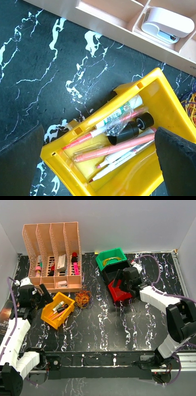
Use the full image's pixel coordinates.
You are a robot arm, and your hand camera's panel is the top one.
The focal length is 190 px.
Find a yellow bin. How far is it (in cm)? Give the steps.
Location: (145, 174)
Opposite edges: (70, 192), (180, 103)
Size in the image = √((180 - 70)² + (192 - 103)²) = 141 px
Physical size ≈ 18.0 cm
Distance = focal length × physical size / size in the image = 190 × 18.0 / 141 = 24.3 cm
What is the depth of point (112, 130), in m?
0.260
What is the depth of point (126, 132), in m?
0.267
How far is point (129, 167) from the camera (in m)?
0.282
